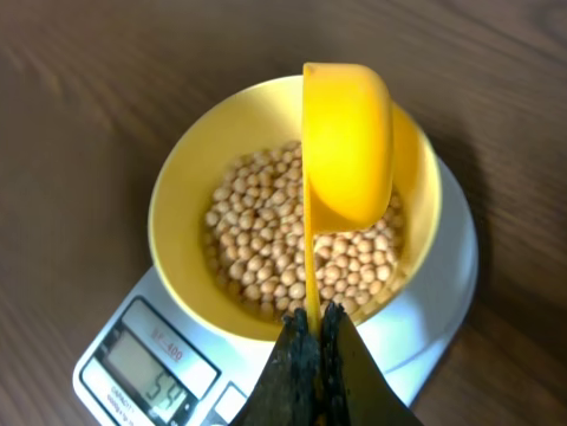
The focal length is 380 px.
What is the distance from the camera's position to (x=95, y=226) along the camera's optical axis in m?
0.275

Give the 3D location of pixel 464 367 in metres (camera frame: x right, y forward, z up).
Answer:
(0.092, 0.187, -0.078)

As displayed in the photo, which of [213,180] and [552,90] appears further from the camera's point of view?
[552,90]

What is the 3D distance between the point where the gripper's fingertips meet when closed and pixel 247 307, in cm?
8.1

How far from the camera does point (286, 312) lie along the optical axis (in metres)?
0.169

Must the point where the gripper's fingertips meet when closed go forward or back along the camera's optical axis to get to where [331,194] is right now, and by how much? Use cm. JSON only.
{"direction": "forward", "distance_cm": 2.4}

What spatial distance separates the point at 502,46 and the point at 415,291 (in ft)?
0.653

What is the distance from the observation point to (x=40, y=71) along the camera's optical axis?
35.7cm

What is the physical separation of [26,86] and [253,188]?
0.933 feet

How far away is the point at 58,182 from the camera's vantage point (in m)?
0.298

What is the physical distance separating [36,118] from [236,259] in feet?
0.853

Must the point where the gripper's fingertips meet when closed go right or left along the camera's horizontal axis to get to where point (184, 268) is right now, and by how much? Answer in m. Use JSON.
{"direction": "left", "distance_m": 0.048}

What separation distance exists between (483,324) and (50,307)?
0.263m

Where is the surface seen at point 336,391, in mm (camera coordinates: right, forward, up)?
(9, 64, -30)

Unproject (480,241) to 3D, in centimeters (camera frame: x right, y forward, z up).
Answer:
(11.1, 20.9, -1.6)

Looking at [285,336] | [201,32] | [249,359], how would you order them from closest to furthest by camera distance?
[285,336], [249,359], [201,32]

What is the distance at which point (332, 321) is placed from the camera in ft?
0.275

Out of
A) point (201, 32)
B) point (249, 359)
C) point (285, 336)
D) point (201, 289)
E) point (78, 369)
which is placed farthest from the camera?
point (201, 32)

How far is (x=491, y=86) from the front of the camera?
0.247 metres

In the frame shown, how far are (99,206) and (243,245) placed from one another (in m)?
0.150

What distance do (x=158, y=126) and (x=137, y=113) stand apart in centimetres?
2.6

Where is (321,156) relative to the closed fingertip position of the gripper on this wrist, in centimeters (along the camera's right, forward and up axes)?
(0.6, 2.1, 5.1)

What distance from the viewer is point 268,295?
17.2cm

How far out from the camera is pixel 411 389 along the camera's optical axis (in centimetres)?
17.0

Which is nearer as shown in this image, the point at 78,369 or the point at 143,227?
the point at 78,369

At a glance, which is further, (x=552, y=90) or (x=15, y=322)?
(x=15, y=322)

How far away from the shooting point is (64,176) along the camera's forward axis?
0.982 ft
